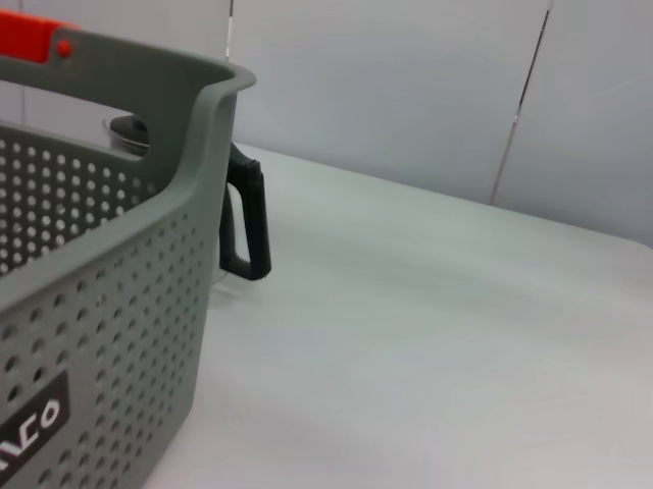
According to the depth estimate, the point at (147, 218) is 0.214 m from the camera.
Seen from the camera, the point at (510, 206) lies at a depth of 0.823 m.
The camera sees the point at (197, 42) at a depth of 0.827 m.
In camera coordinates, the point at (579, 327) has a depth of 0.540 m.
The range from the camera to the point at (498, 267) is 0.630 m.
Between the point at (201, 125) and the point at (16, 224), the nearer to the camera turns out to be the point at (201, 125).
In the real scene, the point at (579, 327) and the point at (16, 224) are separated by 0.445 m, point to point.
